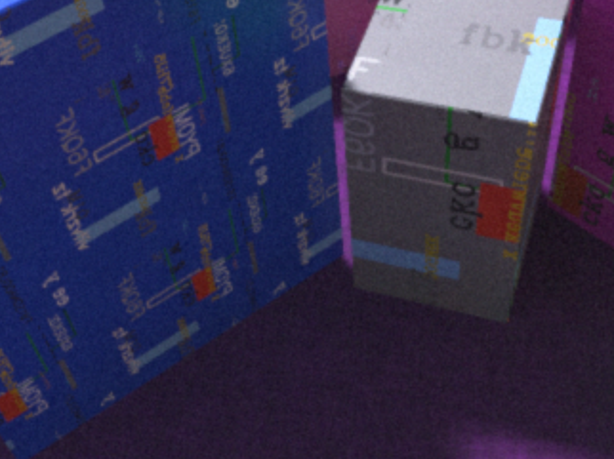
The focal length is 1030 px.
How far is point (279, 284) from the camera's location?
44.6 centimetres

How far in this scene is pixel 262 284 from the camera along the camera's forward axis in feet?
1.434

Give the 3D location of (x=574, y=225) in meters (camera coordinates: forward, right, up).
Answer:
(0.464, 0.119, 0.002)

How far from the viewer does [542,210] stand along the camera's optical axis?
18.53 inches

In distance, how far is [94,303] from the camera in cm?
37.5

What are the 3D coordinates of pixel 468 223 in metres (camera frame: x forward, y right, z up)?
(0.391, 0.061, 0.002)

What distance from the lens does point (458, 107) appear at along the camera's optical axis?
0.345m

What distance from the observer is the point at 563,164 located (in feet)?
1.456

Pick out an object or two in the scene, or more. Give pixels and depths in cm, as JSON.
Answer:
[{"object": "box", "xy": [75, 101], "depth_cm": 30.7}]

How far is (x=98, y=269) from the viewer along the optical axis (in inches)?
14.31

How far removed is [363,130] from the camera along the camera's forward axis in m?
0.368
